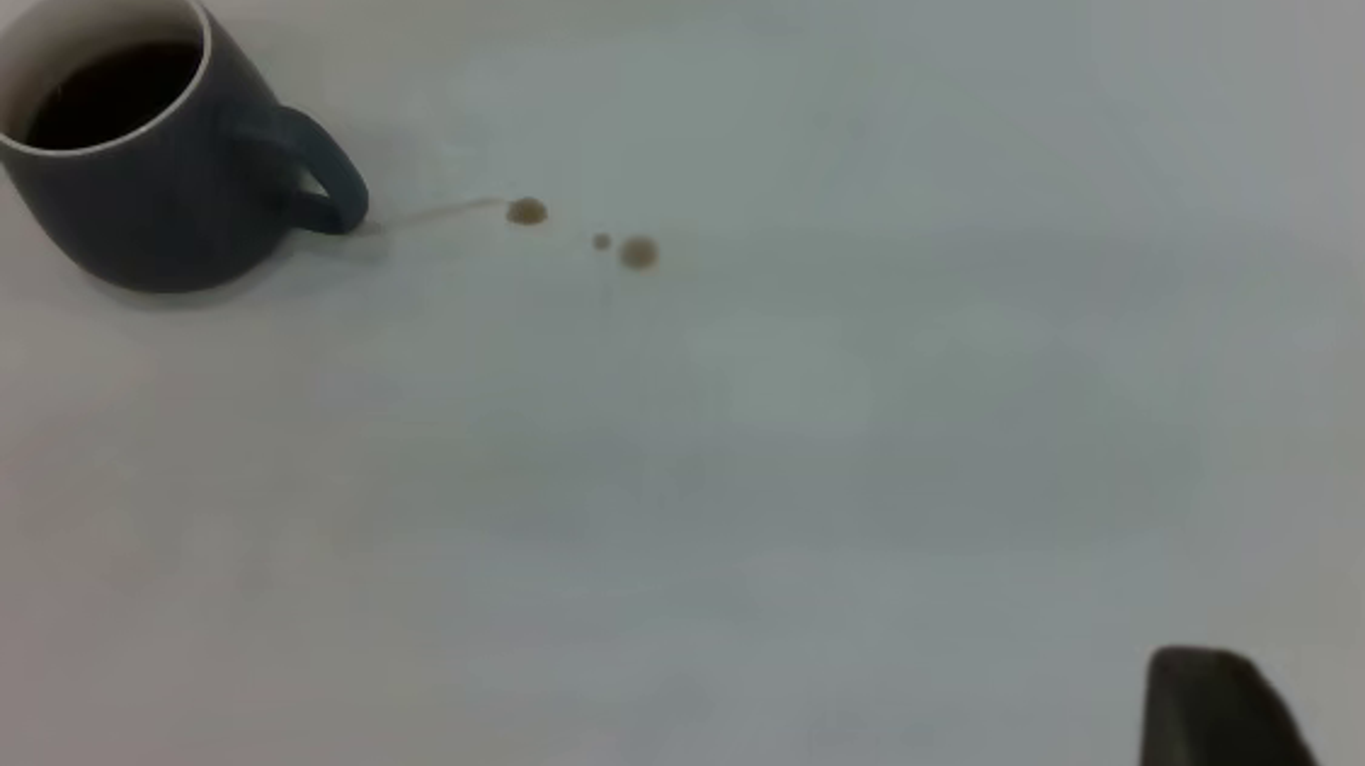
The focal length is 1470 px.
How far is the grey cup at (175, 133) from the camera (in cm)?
54.0
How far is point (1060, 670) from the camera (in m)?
0.483
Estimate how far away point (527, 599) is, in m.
0.498
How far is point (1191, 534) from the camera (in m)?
0.506
